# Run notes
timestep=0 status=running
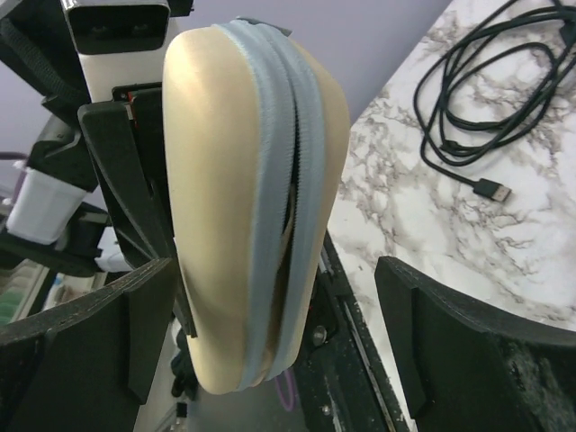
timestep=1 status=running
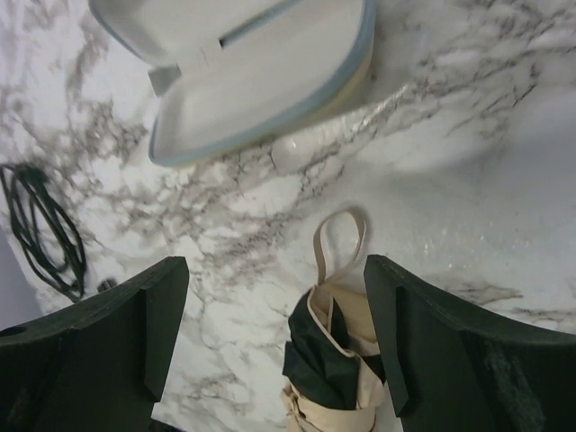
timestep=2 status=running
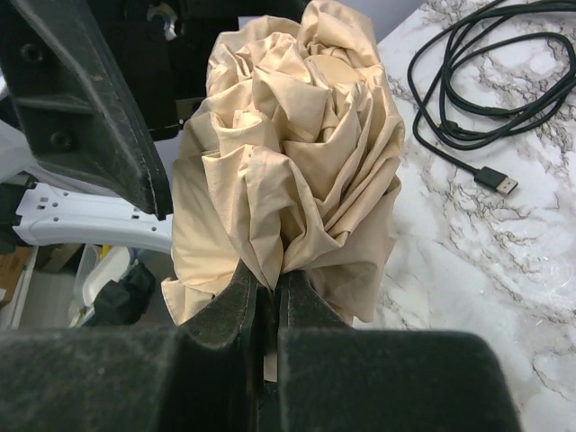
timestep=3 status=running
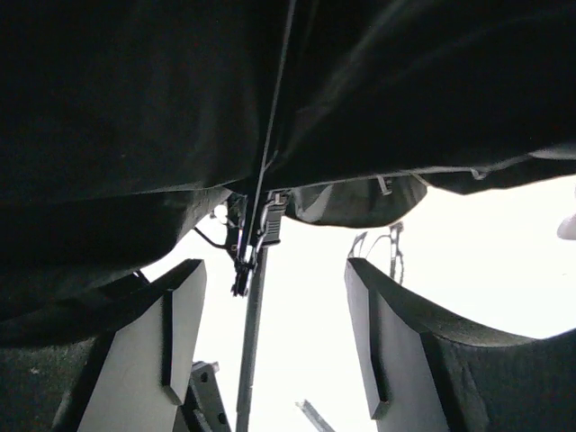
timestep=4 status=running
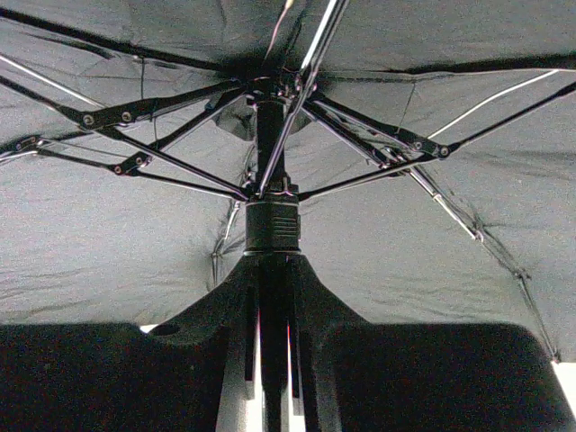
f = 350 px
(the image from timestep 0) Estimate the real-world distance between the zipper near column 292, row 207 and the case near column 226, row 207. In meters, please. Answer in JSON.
{"result_m": 0.020}
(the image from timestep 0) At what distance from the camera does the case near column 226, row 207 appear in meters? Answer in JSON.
{"result_m": 0.101}
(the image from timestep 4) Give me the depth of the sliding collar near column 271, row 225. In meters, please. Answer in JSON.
{"result_m": 0.136}
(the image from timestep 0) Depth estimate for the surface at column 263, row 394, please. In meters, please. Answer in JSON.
{"result_m": 0.590}
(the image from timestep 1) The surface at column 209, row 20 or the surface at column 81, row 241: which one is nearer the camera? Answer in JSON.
{"result": "surface at column 209, row 20"}
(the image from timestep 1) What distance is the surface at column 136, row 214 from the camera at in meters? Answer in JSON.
{"result_m": 0.376}
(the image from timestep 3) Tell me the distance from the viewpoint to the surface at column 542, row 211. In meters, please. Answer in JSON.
{"result_m": 0.387}
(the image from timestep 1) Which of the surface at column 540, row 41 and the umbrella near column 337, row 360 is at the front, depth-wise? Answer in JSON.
{"result": "surface at column 540, row 41"}
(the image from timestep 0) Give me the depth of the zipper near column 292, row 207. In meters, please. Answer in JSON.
{"result_m": 0.107}
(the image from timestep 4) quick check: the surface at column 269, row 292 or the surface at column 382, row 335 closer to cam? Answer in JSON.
{"result": "surface at column 382, row 335"}
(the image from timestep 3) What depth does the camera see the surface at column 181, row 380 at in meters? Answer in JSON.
{"result_m": 0.110}
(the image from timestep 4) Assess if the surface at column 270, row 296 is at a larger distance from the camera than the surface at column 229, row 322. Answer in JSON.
{"result": true}
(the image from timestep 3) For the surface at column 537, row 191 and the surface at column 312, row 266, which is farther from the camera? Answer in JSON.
{"result": "surface at column 312, row 266"}
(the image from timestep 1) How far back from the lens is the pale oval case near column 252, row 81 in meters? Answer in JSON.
{"result_m": 0.239}
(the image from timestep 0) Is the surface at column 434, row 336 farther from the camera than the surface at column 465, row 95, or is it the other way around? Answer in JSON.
{"result": "surface at column 465, row 95"}
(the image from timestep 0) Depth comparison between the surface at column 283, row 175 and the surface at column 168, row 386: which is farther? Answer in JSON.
{"result": "surface at column 168, row 386"}
